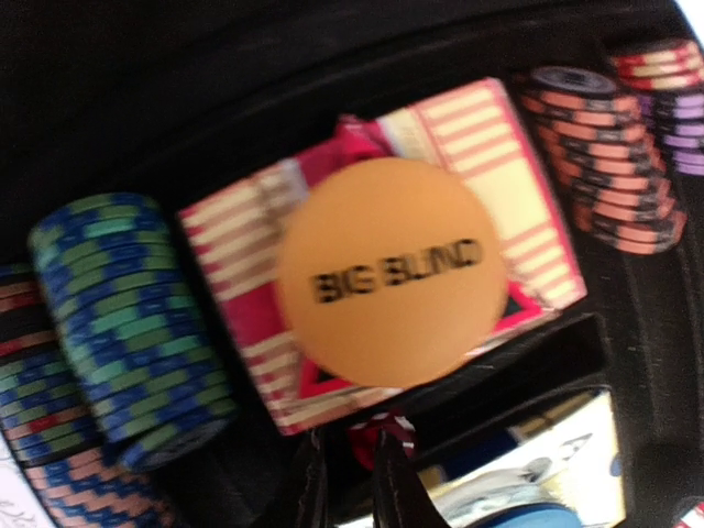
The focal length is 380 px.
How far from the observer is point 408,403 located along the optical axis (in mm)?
103

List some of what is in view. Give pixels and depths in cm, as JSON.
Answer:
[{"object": "red-white chip", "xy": [398, 424], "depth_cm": 10.1}]

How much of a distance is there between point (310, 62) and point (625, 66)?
100 millimetres

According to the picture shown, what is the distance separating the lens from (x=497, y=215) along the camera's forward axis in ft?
0.29

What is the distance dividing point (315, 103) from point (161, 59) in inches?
1.51

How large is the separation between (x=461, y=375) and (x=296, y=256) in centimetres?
6.5

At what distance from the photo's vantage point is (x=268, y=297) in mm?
88

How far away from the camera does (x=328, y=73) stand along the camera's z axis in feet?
0.25

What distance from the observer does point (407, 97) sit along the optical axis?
0.291 feet

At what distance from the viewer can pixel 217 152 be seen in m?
0.08

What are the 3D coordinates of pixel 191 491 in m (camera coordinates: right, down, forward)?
(-0.051, 0.076, 0.099)

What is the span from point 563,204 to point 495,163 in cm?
2.5

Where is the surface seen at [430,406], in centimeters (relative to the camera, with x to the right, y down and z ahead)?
(2.5, 4.5, 10.7)

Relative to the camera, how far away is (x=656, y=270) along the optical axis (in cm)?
10.4

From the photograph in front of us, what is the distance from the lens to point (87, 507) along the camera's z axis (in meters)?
0.07

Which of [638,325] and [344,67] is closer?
[344,67]

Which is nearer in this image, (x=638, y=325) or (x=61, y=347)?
(x=61, y=347)

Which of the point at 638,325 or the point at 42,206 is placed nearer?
the point at 42,206
